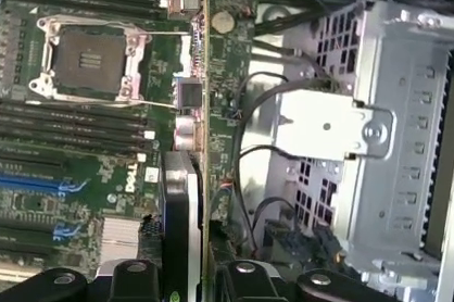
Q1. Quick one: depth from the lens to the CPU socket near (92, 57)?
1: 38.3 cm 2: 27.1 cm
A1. 1

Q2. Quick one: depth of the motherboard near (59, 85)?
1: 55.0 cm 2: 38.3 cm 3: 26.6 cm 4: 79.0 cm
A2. 2

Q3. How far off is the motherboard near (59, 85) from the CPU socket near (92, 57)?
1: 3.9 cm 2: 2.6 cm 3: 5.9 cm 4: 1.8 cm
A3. 1

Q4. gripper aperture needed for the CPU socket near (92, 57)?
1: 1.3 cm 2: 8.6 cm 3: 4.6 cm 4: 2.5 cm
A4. 2

